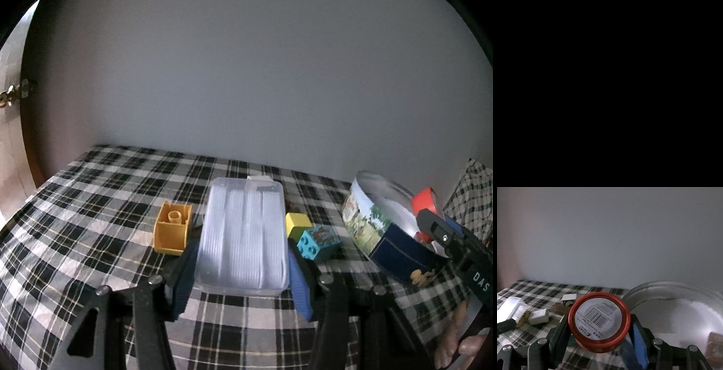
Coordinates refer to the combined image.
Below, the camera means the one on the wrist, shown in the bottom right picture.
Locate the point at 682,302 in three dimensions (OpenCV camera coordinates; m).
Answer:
(0.201, 0.061, 0.303)

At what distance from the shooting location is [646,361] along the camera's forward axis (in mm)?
63

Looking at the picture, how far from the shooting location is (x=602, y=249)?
39.1 cm

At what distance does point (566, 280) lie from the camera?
18.54 inches

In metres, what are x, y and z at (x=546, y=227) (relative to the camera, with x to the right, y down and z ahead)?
(-0.235, -0.197, 0.410)

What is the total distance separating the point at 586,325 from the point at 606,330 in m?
0.02

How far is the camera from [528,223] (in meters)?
0.42

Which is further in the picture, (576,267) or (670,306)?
(576,267)

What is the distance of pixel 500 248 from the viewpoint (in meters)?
0.53

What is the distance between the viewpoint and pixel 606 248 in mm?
385

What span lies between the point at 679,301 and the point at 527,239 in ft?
2.01

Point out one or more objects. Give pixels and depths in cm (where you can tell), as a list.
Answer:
- white cube (569, 297): 31.8 cm
- white block (539, 316): 25.0 cm
- red round tub (599, 321): 9.8 cm
- small brown block (716, 345)

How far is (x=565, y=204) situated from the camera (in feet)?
1.17

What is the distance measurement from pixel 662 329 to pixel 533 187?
64.7 cm

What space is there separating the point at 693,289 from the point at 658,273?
0.404 feet

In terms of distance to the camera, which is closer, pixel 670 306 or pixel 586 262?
pixel 670 306

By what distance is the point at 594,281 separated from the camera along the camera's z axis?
0.44m
